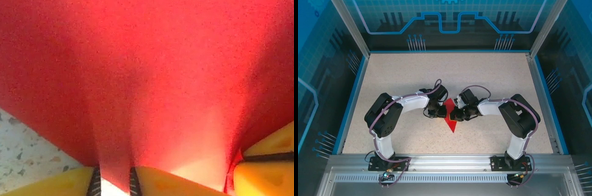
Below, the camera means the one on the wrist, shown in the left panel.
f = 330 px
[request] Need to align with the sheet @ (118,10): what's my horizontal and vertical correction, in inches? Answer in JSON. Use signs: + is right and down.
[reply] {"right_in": 0.0, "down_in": -1.9}
